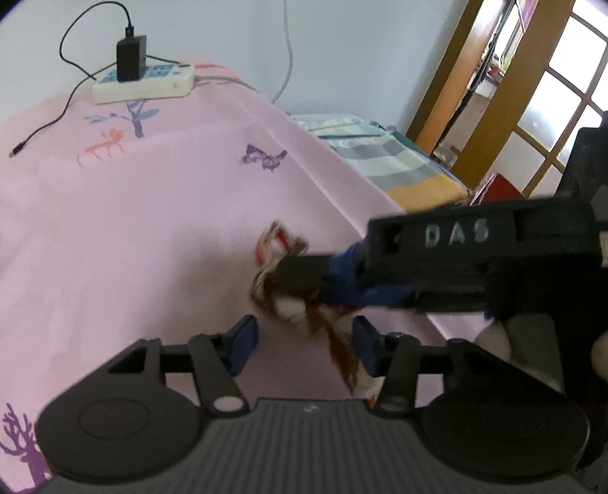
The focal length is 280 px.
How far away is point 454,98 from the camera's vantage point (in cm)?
110.7

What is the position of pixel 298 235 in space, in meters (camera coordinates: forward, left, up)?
(0.218, 0.012, 0.013)

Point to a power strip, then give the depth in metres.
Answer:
(143, 83), 0.297 metres

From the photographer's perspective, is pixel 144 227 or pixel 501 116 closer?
pixel 144 227

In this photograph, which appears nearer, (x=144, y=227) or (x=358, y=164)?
(x=144, y=227)

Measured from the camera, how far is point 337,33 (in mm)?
570

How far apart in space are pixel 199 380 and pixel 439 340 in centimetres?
17.3

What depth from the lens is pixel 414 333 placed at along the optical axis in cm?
18.6

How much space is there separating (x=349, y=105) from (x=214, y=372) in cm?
92.4

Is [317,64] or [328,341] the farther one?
[317,64]

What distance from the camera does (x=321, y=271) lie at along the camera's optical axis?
0.128 meters

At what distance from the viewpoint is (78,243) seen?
0.505 ft

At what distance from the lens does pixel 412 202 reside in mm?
474

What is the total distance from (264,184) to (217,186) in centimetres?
4.3

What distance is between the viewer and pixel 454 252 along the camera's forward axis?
0.074 m

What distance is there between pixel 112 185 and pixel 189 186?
7.5 cm

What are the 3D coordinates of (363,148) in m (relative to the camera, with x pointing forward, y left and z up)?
(0.571, -0.105, 0.223)

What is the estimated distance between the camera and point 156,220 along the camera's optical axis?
189 millimetres
